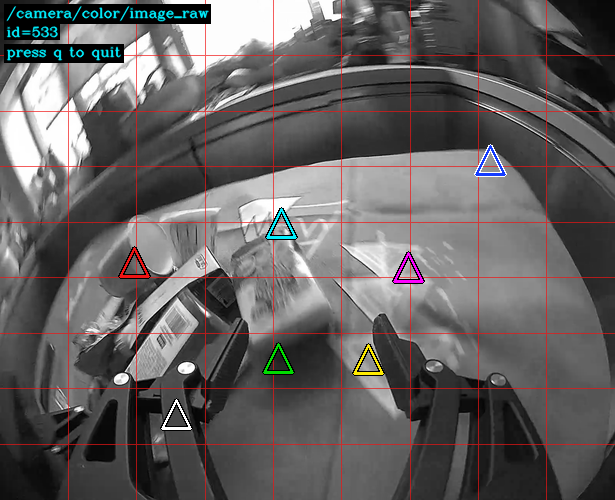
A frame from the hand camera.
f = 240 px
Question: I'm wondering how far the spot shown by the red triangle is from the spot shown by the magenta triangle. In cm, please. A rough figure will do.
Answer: 24 centimetres

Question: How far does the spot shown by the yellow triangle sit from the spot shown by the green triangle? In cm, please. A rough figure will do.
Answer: 7 centimetres

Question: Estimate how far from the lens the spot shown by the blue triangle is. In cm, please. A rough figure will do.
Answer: 23 centimetres

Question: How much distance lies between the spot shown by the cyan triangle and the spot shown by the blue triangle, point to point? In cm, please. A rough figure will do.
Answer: 30 centimetres

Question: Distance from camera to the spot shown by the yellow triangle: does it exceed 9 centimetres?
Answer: yes

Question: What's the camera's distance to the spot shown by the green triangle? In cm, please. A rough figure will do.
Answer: 17 centimetres

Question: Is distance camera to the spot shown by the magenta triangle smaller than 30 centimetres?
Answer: yes

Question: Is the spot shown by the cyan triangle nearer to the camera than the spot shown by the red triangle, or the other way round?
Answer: the spot shown by the red triangle

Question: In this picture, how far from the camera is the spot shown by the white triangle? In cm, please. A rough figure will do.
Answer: 5 centimetres

